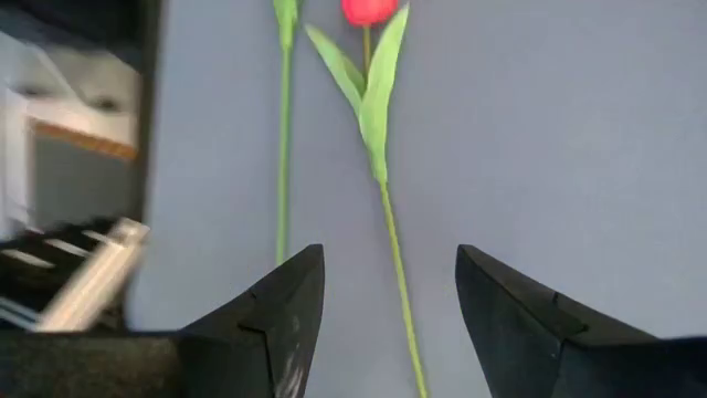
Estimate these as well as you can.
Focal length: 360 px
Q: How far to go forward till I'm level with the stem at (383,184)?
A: About 0.118 metres.
